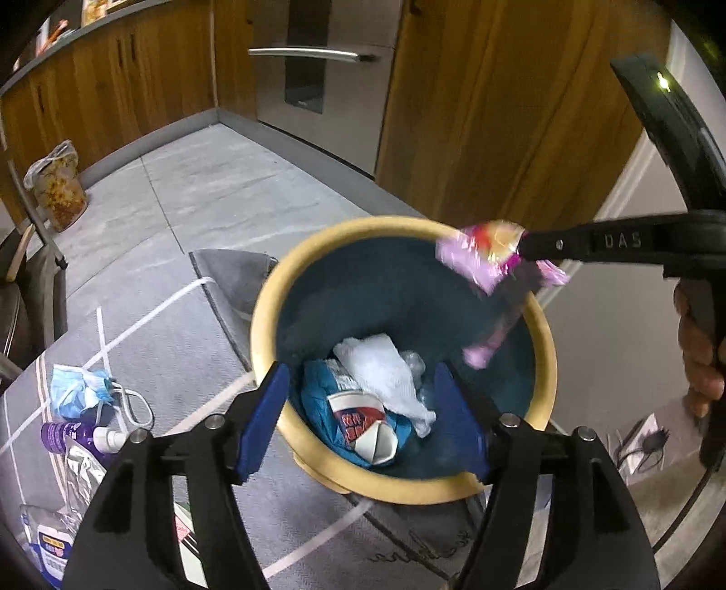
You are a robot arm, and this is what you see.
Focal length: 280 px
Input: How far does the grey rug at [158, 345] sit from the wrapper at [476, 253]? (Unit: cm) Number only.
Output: 27.1
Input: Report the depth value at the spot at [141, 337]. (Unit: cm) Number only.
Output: 20.2
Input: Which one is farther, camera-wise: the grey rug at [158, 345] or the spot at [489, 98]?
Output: spot at [489, 98]
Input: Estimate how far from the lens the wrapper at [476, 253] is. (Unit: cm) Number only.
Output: 17.6
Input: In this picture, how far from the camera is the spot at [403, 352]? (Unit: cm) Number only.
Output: 42.8
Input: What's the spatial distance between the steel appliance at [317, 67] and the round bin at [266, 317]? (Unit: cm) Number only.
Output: 65.1
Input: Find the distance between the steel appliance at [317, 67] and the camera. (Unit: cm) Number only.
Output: 50.2
